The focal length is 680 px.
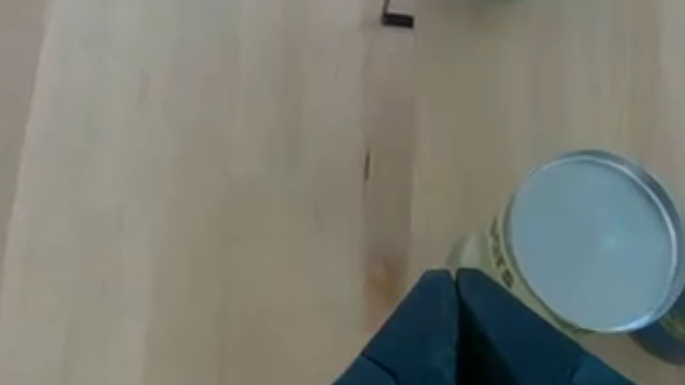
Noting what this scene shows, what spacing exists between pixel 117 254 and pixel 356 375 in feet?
1.376

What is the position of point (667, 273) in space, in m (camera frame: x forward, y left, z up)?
(0.241, -0.119, -0.029)

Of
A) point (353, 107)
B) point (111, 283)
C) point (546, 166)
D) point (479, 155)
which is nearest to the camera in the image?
point (546, 166)

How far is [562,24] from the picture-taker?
382 mm

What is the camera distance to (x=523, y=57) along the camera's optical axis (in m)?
0.372

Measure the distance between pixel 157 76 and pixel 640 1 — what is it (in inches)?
13.19

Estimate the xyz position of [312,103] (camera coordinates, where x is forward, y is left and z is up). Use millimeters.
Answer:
(511, 22, 67)

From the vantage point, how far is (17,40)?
0.502 metres

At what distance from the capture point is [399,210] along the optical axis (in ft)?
1.614

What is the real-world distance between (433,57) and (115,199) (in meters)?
0.243

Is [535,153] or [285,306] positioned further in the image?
[285,306]

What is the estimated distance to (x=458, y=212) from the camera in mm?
339

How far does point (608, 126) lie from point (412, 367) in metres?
0.329

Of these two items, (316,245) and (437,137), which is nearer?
(437,137)

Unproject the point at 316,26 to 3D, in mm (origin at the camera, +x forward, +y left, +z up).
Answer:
(533, 20, 131)

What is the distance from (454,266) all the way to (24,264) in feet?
0.955

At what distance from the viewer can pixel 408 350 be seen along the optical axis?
0.076 meters

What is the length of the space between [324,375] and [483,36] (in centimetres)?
23.9

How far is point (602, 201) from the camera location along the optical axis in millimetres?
248

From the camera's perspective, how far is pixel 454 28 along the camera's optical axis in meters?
0.373

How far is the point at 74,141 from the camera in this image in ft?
1.583

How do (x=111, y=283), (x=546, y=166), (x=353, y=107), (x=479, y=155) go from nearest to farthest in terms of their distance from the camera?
(x=546, y=166)
(x=479, y=155)
(x=111, y=283)
(x=353, y=107)

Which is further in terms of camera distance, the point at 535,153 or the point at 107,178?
the point at 107,178
